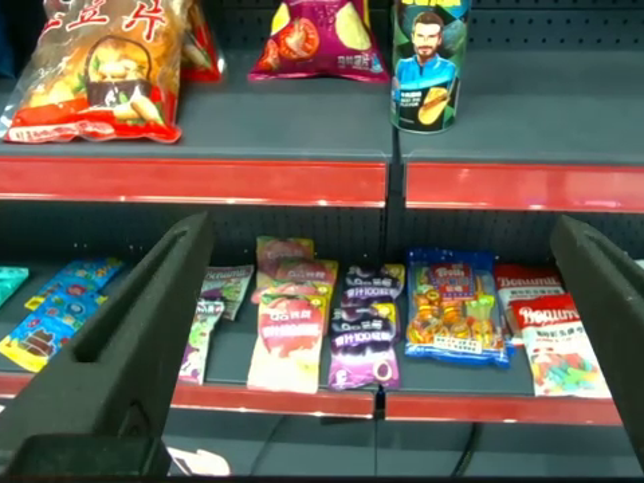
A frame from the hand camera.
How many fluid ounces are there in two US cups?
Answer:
Two US cups hold 16 US fluid ounces.
Camera-wise, the spot at pixel (144, 228) or the magenta chip bag @ (324, 31), which is closer?
Answer:
magenta chip bag @ (324, 31)
How far is the spot at pixel (552, 439) to the magenta chip bag @ (324, 31), in millimeters? Digits only.
Answer:
995
how far is it the portrait can @ (431, 74) to the blue candy bag @ (456, 309)
Use millimeters. Digits only.
Answer:
446
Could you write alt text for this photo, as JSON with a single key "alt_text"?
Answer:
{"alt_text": "Dark gripper fingers in front of store shelves holding colorful snack and candy packages"}
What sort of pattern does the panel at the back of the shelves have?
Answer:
Rows of small holes
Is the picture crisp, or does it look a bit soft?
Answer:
A bit soft
